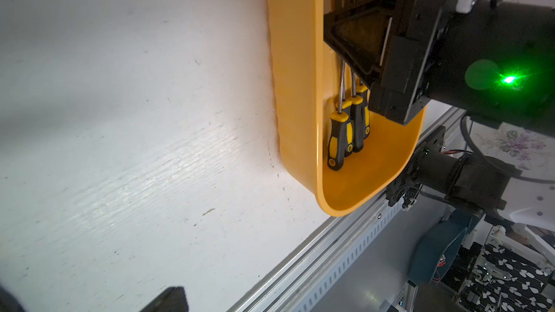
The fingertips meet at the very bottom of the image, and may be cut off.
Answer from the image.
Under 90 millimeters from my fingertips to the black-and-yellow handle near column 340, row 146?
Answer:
no
